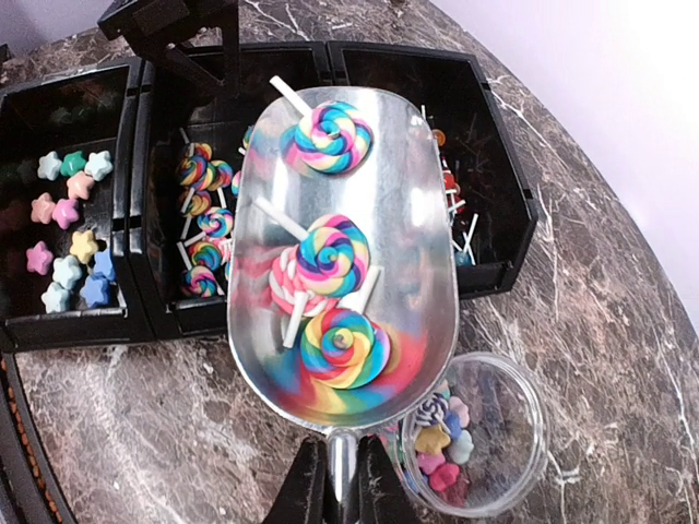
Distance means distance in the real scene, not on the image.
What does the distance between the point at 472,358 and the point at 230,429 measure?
6.10 inches

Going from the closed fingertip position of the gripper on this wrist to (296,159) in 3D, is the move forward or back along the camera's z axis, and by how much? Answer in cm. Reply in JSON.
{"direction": "forward", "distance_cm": 2.0}

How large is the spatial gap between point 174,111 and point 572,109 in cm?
56.2

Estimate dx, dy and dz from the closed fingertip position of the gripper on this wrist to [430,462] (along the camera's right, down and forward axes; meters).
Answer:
(0.060, 0.079, 0.123)

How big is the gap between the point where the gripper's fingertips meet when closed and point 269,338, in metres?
0.037

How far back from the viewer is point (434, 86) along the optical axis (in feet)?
0.897

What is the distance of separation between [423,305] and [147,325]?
0.535 ft

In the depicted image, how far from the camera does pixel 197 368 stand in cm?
23.0

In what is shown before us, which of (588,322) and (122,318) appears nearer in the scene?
(122,318)

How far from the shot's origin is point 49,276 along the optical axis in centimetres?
21.6

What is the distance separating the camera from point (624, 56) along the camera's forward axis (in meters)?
0.368

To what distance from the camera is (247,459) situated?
0.696 ft

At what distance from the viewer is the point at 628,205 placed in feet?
1.503

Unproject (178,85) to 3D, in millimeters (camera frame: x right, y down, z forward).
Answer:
(-110, -121, 221)

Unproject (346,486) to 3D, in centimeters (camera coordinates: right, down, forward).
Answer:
(0.2, 4.7, 6.9)

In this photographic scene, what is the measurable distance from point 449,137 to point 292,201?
0.226 metres

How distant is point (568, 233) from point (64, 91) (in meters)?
0.493

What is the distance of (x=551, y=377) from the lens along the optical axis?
0.289m

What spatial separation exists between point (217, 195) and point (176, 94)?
81 millimetres

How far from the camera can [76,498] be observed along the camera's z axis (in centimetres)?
16.9

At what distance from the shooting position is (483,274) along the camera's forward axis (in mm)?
228

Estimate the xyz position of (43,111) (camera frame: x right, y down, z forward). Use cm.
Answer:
(-21.2, -10.8, 19.4)

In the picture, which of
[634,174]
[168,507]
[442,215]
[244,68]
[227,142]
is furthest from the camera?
[634,174]

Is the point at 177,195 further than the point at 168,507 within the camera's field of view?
Yes

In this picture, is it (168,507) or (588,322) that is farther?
(588,322)

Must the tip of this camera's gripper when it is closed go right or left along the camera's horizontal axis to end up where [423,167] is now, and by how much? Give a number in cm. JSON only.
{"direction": "right", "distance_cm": 2.5}

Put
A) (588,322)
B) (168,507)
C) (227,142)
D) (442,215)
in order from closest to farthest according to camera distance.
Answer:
(442,215) → (168,507) → (227,142) → (588,322)
